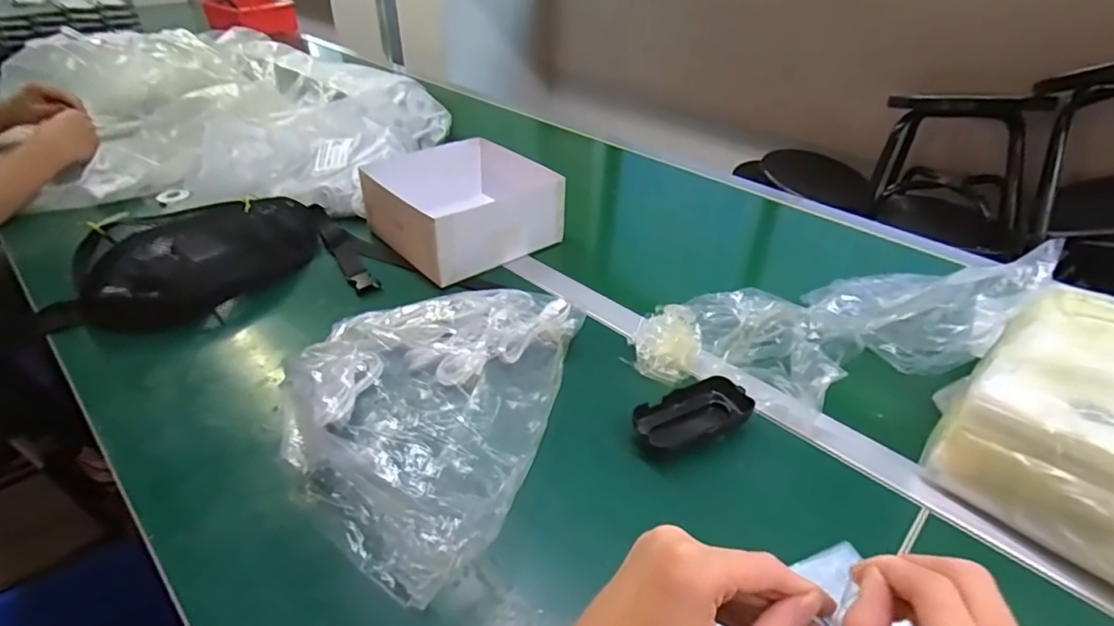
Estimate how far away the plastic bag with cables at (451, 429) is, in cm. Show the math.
Edges: (424, 299), (424, 608)
Real span ~ 26.4 cm
Apparent span = 608 - 299 = 309 px
Focal length ~ 570 px
Depth = focal length * real span / apparent span = 570 * 26.4 / 309 = 48.7 cm
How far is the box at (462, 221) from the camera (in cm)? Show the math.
Edges: (365, 212), (564, 212)
Real span ~ 27.2 cm
Apparent span = 564 - 365 = 199 px
Depth = focal length * real span / apparent span = 570 * 27.2 / 199 = 77.9 cm
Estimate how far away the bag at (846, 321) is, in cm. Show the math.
Edges: (633, 342), (1051, 277)
Real span ~ 42.1 cm
Apparent span = sqrt((1051 - 633)**2 + (342 - 277)**2) = 423 px
Depth = focal length * real span / apparent span = 570 * 42.1 / 423 = 56.7 cm
